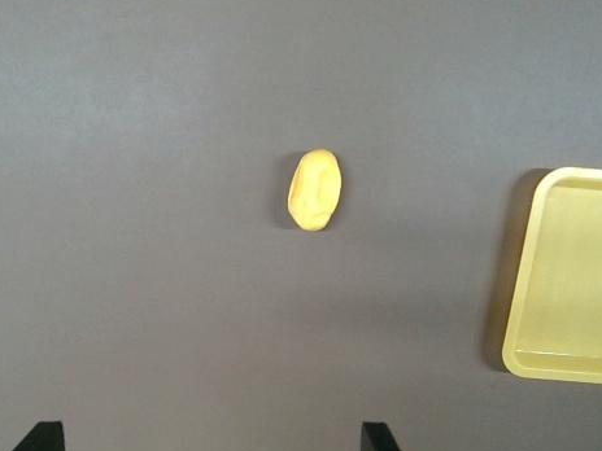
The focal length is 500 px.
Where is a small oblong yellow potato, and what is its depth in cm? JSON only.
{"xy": [317, 179], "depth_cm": 56.0}
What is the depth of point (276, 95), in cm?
58.8
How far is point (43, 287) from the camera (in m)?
0.645
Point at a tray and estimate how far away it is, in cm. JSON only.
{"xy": [583, 312], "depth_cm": 62.7}
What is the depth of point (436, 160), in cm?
59.7
